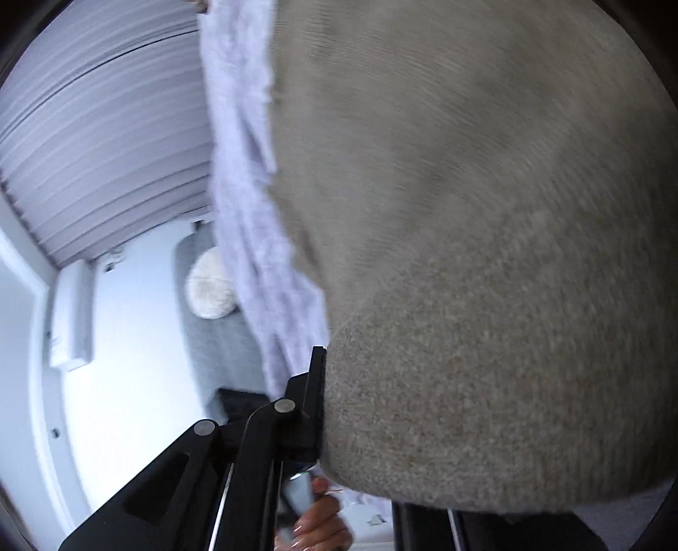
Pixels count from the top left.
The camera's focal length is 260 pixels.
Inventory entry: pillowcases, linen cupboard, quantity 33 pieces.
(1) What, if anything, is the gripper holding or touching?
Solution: The gripper appears to be touching a large grey-brown piece of fabric.
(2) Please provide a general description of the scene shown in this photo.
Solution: The photo shows an indoor room seen at a tilted angle, with black gripper jaws at the lower edge and a large grey-brown piece of fabric filling much of the view. Behind the fabric are a lavender textile, a grey surface with a round white fluffy object on it, and a pale wall beside a ribbed grey surface. Part of a person's hand is visible near the bottom.
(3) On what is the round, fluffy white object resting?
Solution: On a grey, upholstered-looking surface.
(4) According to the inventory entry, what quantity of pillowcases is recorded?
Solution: The recorded quantity is 33 pieces.
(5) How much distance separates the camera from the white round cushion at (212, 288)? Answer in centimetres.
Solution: 115.9
